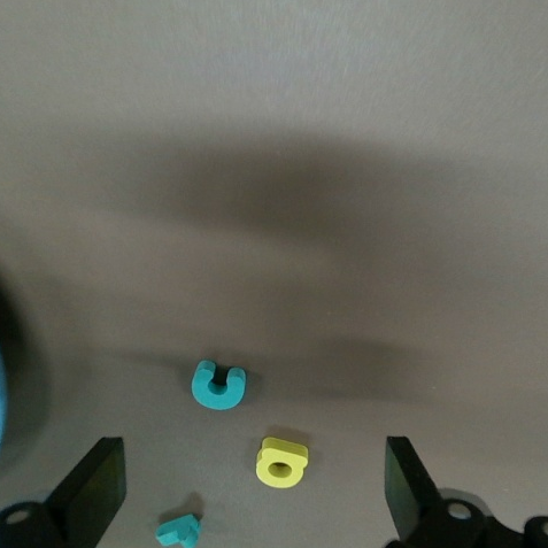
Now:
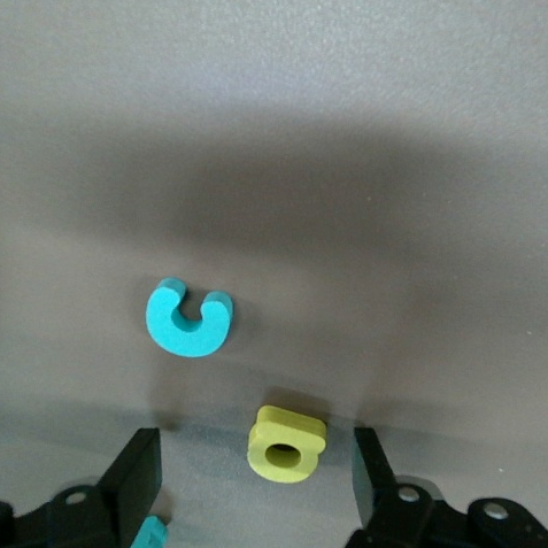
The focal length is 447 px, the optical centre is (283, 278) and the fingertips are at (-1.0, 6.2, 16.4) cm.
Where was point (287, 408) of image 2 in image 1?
[282, 438]
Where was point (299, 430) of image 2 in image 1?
[290, 453]
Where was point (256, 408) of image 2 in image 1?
[262, 438]
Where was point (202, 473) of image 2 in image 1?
[225, 483]
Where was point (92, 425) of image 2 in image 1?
[152, 453]
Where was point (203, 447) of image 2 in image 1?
[226, 465]
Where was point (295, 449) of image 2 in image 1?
[287, 465]
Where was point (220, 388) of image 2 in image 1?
[238, 427]
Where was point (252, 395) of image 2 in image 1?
[259, 430]
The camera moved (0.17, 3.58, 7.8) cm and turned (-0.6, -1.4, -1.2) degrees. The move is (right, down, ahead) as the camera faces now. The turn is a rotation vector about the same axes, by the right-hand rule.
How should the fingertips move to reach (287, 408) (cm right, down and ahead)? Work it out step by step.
In image 1: (282, 438)
Lens distortion: small
Without the rotation = (282, 438) rotated by (0.6, 1.4, 1.2) degrees = (290, 433)
Disparity in y = 433 − 408 = 25 px
Pixels from centre = 433 − 278 = 155 px
Depth = (focal length × move down − pixels from centre × move ahead) ÷ disparity = (447 × 3.58 − 155 × 7.8) ÷ 25 = (1600.26 − 1209) ÷ 25 = 391.26 ÷ 25 = 15.7 cm
Right of the camera = (x − centre x) × depth ÷ focal length = (287 − 283) × 15.7 ÷ 447 = 0.1 cm
Down from the camera = (y − centre y) × depth ÷ focal length = (408 − 278) × 15.7 ÷ 447 = 4.6 cm
Offset = (right, down, depth) − fingertips = (0.1, 4.6, 15.7) − (-1.0, 6.2, 16.4) = (1.1, -1.6, -0.7) cm
Would the fingertips close on that exact spot? maybe
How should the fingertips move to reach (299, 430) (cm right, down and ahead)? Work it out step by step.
In image 1: (290, 453)
Lens distortion: small
Without the rotation = (290, 453) rotated by (0.6, 1.4, 1.2) degrees = (297, 448)
Disparity in y = 448 − 430 = 18 px
Pixels from centre = 448 − 278 = 170 px
Depth = (focal length × move down − pixels from centre × move ahead) ÷ disparity = (447 × 3.58 − 170 × 7.8) ÷ 18 = (1600.26 − 1326) ÷ 18 = 274.26 ÷ 18 = 15.2 cm
Right of the camera = (x − centre x) × depth ÷ focal length = (299 − 283) × 15.2 ÷ 447 = 0.5 cm
Down from the camera = (y − centre y) × depth ÷ focal length = (430 − 278) × 15.2 ÷ 447 = 5.2 cm
Offset = (right, down, depth) − fingertips = (0.5, 5.2, 15.2) − (-1.0, 6.2, 16.4) = (1.5, -1.0, -1.2) cm
Would the fingertips close on that exact spot? maybe
